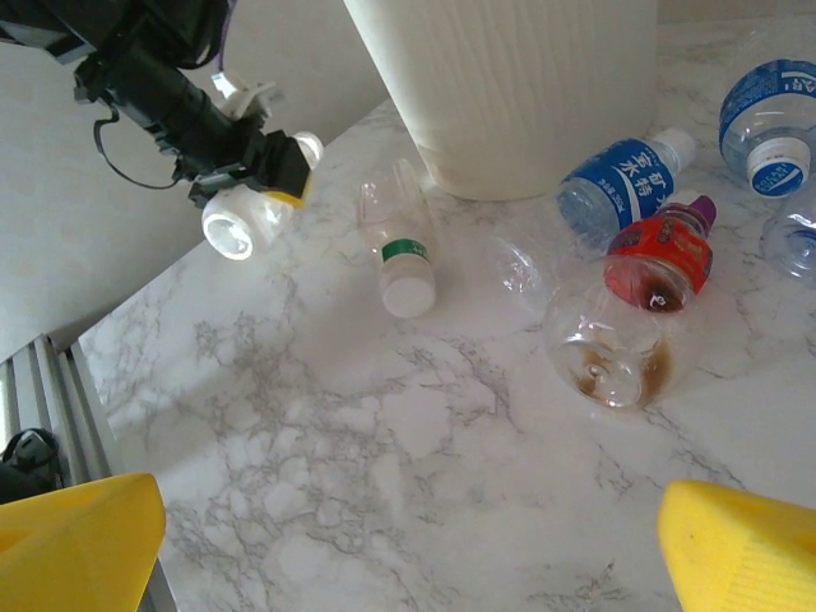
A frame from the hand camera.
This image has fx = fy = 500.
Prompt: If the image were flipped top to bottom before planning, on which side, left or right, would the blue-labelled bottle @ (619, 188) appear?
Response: Right.

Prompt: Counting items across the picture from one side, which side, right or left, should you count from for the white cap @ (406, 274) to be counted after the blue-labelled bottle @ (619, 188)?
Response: Right.

